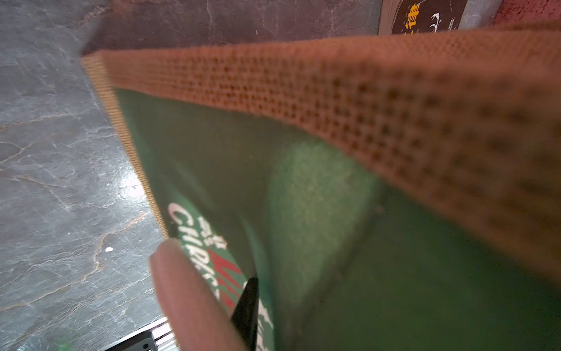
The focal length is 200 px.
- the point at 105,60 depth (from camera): 142 millimeters
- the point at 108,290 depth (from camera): 228 millimeters
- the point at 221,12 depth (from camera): 175 millimeters
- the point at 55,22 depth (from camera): 129 millimeters
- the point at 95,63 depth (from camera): 144 millimeters
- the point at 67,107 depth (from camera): 148 millimeters
